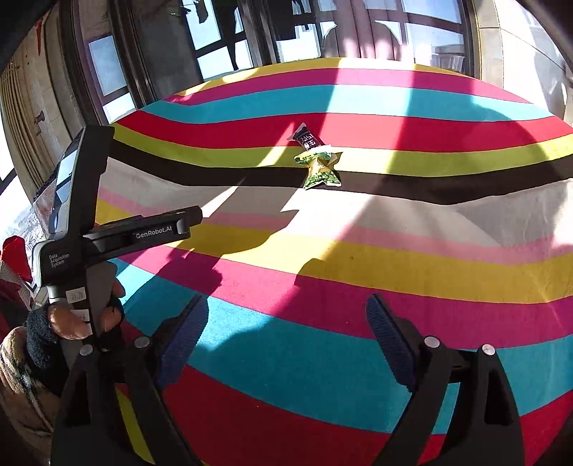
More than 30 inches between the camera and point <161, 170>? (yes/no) No
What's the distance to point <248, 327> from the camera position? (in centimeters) That's 15.8 centimeters.
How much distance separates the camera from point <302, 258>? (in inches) The camera is 7.8 inches from point <302, 258>.
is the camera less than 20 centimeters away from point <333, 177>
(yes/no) No
